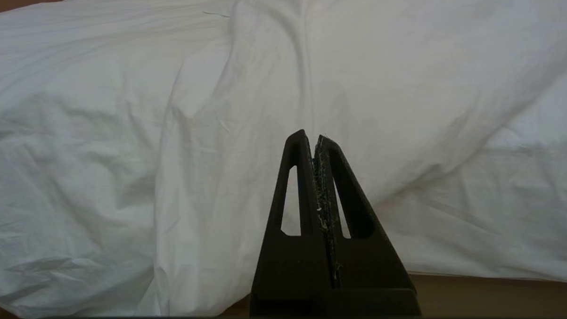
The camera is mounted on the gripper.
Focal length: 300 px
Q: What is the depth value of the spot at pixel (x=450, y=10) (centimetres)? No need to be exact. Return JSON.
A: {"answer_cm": 36}
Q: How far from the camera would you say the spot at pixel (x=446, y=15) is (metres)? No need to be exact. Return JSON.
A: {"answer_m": 0.36}
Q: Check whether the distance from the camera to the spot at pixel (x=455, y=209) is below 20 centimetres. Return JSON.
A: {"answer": false}
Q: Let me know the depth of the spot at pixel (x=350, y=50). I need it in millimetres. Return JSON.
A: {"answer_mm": 344}
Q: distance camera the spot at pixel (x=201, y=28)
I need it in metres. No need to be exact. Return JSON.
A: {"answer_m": 0.53}
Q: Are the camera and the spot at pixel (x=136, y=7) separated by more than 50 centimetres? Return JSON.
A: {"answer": true}
